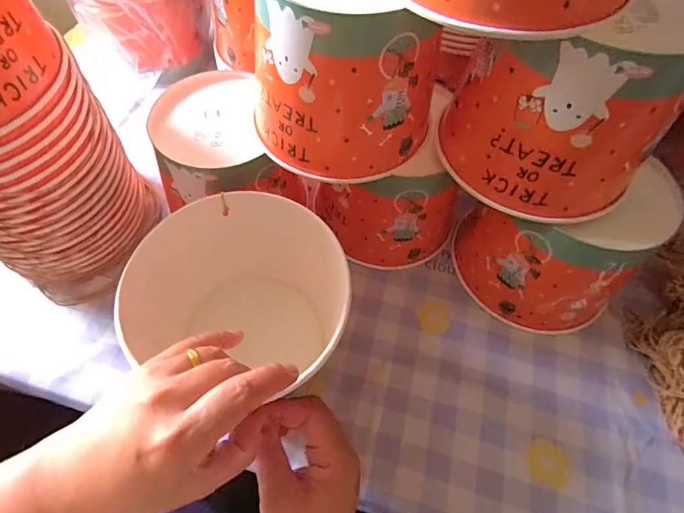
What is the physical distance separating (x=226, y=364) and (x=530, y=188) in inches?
9.64

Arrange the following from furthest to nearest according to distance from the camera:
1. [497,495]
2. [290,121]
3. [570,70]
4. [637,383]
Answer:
[637,383]
[497,495]
[290,121]
[570,70]

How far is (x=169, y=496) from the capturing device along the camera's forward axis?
0.744 feet

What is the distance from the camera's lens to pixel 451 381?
0.417m

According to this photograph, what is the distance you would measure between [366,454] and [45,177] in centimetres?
35.6

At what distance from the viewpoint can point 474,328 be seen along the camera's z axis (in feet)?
1.457

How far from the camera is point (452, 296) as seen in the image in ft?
1.511

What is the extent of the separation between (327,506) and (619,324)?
34.3cm

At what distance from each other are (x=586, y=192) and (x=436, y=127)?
5.20 inches

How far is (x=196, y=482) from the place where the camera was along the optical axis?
238mm

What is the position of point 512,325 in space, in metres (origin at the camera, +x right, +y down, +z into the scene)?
(0.168, 0.067, 0.448)

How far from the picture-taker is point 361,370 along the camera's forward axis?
0.413 meters

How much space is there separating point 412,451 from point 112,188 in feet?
1.222

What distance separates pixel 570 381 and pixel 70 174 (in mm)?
491

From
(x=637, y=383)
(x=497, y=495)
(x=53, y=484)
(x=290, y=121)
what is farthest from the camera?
(x=637, y=383)

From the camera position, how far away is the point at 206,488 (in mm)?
246

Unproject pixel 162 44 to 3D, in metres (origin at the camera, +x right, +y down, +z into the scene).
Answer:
(-0.242, -0.286, 0.542)

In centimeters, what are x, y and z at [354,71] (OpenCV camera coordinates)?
(0.8, -12.2, 27.4)

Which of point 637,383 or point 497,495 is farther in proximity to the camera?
point 637,383

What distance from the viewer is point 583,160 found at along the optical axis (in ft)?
0.966

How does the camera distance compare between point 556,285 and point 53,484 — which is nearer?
point 53,484

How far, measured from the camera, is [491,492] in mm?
375
